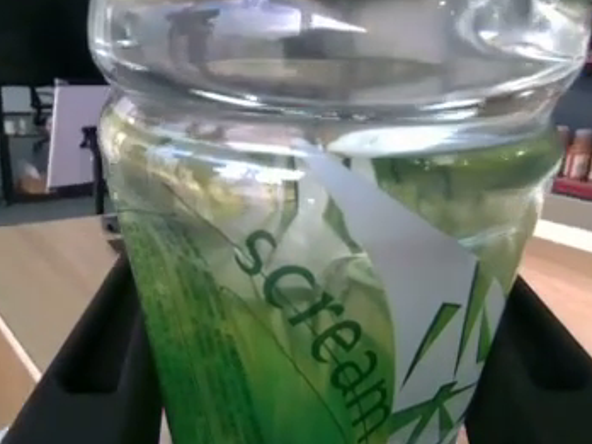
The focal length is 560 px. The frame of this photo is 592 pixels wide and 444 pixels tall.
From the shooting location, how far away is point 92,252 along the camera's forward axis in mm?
901

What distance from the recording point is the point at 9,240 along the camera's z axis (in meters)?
0.894

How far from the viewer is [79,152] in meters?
1.394

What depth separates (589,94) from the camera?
224.9cm

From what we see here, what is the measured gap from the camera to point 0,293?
2.257 ft

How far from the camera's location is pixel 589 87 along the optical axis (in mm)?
2236

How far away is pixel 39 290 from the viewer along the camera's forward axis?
71.9cm
